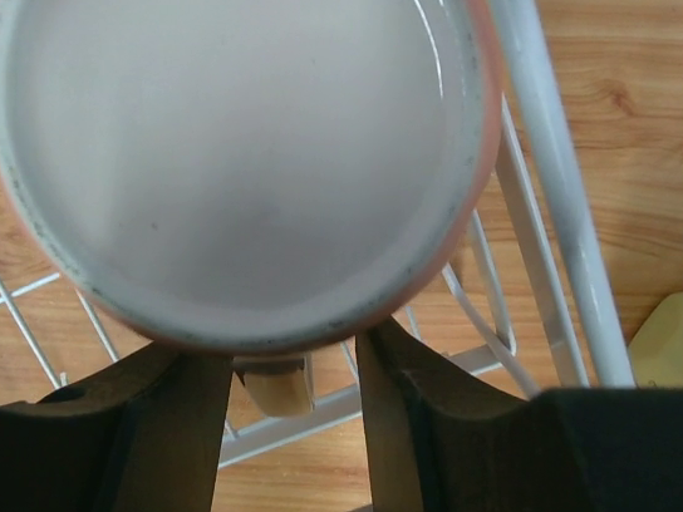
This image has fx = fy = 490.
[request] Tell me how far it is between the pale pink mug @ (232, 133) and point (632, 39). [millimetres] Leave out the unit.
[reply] 193
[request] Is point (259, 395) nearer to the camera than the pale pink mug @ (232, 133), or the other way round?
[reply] pale pink mug @ (232, 133)
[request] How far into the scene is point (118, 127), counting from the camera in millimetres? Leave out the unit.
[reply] 70
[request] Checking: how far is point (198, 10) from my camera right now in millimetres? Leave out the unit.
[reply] 67
